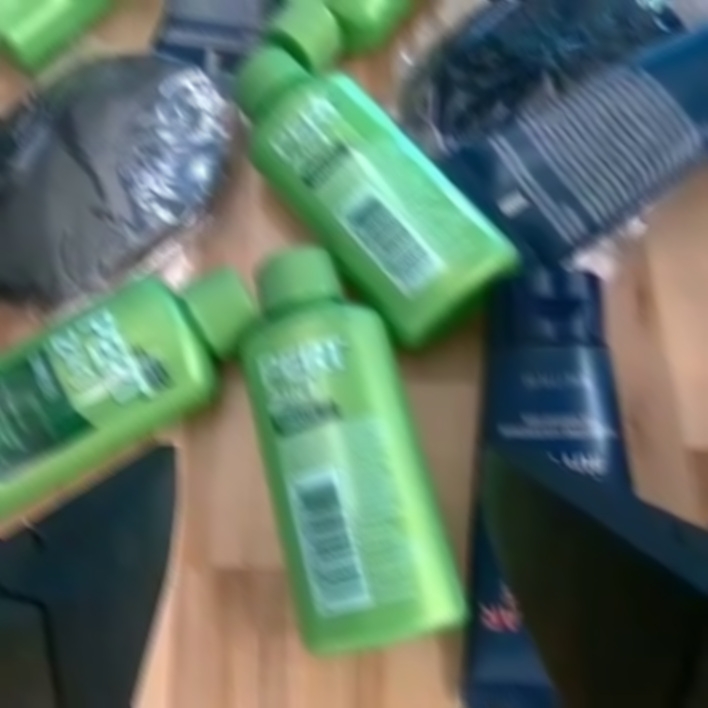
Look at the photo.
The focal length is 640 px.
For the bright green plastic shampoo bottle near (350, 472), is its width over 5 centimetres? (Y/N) N
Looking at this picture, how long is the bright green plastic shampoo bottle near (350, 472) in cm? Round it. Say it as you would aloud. eight centimetres
